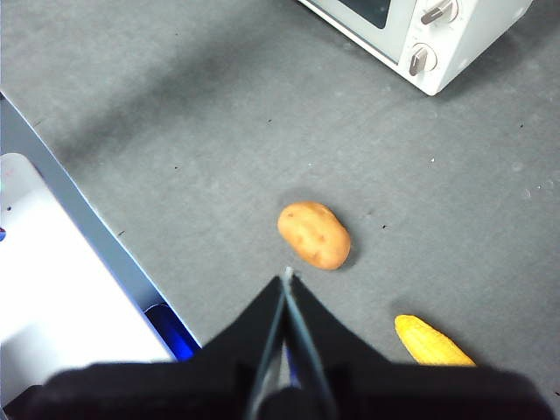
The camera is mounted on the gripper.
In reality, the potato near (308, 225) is 5.9 centimeters wide.
